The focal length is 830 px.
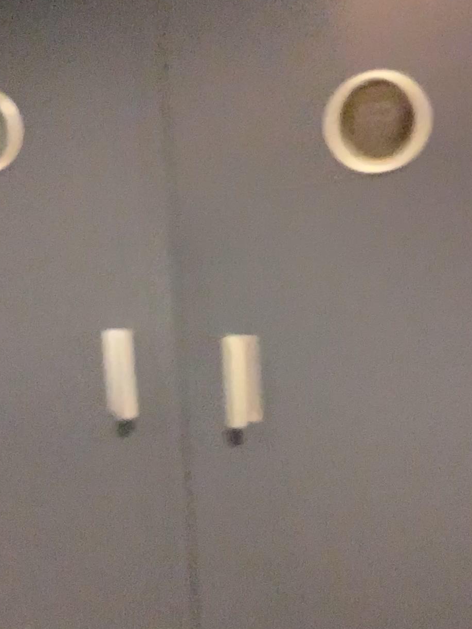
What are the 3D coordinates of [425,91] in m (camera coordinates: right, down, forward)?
(0.37, -0.44, 1.62)

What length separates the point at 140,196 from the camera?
5.98ft

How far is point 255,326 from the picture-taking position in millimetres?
1832

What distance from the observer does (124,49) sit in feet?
5.75

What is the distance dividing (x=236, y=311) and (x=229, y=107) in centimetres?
44

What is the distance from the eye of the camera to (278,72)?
1680 mm

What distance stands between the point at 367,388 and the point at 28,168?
35.4 inches

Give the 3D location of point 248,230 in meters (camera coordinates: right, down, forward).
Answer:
(0.03, -0.18, 1.78)

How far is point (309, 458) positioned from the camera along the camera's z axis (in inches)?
73.8

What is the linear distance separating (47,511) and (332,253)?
1.00 m

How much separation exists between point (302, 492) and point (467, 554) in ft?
1.28

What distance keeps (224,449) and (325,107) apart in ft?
2.63

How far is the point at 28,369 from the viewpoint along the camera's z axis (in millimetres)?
2023

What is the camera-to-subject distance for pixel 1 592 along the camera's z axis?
2202 mm

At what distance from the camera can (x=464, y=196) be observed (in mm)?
1645

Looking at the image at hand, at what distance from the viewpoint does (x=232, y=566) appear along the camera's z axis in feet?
6.57

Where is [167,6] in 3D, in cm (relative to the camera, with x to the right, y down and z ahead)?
(-14, -63, 171)

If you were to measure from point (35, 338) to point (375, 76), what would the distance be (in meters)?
0.98
